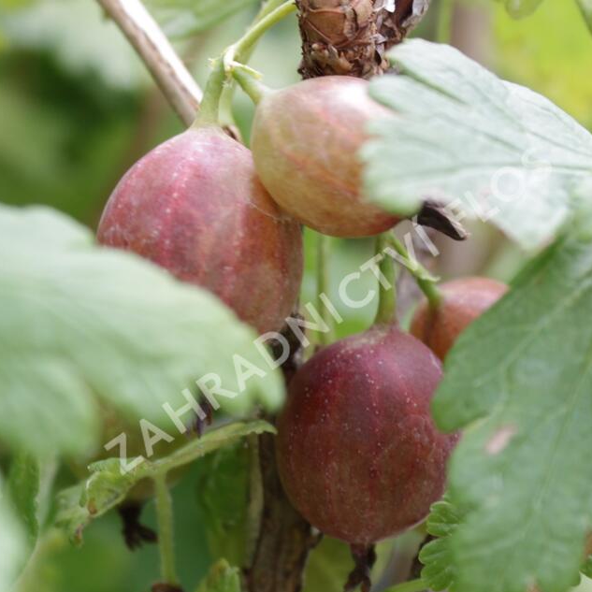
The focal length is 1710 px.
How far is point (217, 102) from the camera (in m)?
0.19
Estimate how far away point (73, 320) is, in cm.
14.7
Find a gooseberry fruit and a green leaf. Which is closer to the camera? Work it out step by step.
Gooseberry fruit: at (363, 436), depth ≈ 19.4 cm
Green leaf: at (556, 419), depth ≈ 16.6 cm
Depths: 16.6 < 19.4
Closer to the camera: green leaf
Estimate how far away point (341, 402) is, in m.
0.20
